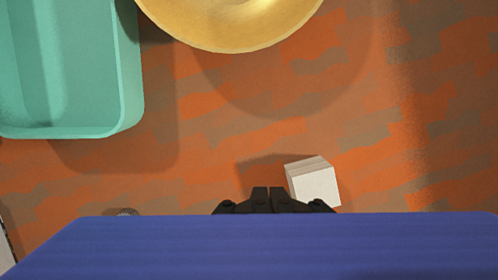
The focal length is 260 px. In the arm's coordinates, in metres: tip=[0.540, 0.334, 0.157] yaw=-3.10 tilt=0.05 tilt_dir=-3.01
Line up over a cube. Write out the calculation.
Cube: pixel (313, 180)
Spot straight below the gripper: (254, 147)
Error right in the picture ≈ 0.049 m
Error up in the picture ≈ -0.022 m
Picture right, in the arm's axes = (cos(yaw), sin(yaw)) = (cos(-3.10), sin(-3.10)) = (-0.999, -0.042)
Picture up, in the arm's axes = (-sin(yaw), cos(yaw)) = (0.042, -0.999)
Move = error right × picture right + error up × picture up = 0.049 × (-0.999, -0.042) + (-0.022) × (0.042, -0.999) = (-0.050, 0.020) m
Goal = tip + move = (0.540, 0.334) + (-0.050, 0.020) = (0.490, 0.354) m
Length of the move = √((-0.050)² + 0.020²) = 0.054 m
Lined up to begin with (within 0.02 m)? 0.054 ≥ 0.02, so no
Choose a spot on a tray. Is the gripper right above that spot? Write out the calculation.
Tray: pixel (69, 68)
Spot straight below the gripper: (254, 147)
Error right in the picture ≈ -0.163 m
Error up in the picture ≈ 0.076 m
Picture right, in the arm's axes = (cos(yaw), sin(yaw)) = (cos(-3.10), sin(-3.10)) = (-0.999, -0.042)
Picture up, in the arm's axes = (-sin(yaw), cos(yaw)) = (0.042, -0.999)
Move = error right × picture right + error up × picture up = -0.163 × (-0.999, -0.042) + 0.076 × (0.042, -0.999) = (0.166, -0.069) m
Goal = tip + move = (0.540, 0.334) + (0.166, -0.069) = (0.706, 0.265) m
Length of the move = √(0.166² + (-0.069)²) = 0.180 m
Lined up (within 0.02 m)? 0.180 ≥ 0.02, so no
